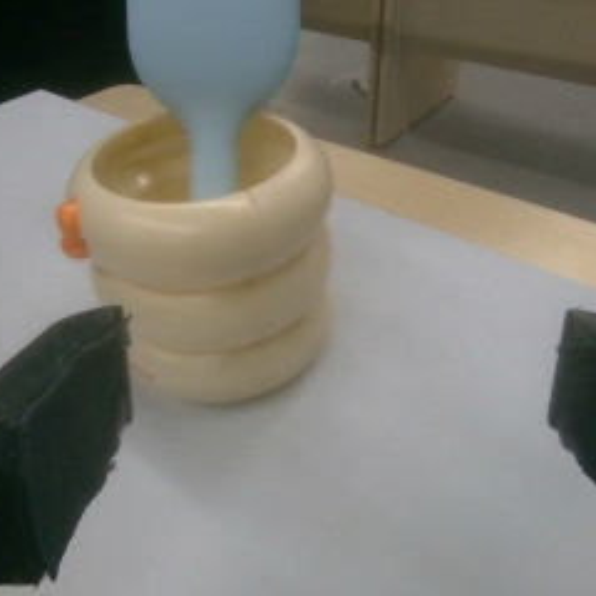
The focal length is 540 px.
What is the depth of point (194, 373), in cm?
21.8
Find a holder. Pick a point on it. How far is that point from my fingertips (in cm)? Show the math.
Where the fingertips would meet: pixel (332, 329), depth: about 11.2 cm
Holder: pixel (204, 279), depth: about 18.7 cm
Forward = object depth - fingertip depth = 18.7 - 11.2 = 7.5 cm
Right of the fingertips: about -3.8 cm
Down from the fingertips: about -1.3 cm
Total distance = sqrt(forward^2 + right^2 + down^2) = sqrt(7.5^2 + (-3.8)^2 + (-1.3)^2) = 8.5 cm
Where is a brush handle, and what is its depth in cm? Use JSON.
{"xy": [214, 85], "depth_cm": 21.5}
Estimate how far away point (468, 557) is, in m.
0.186
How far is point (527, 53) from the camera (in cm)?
141.5
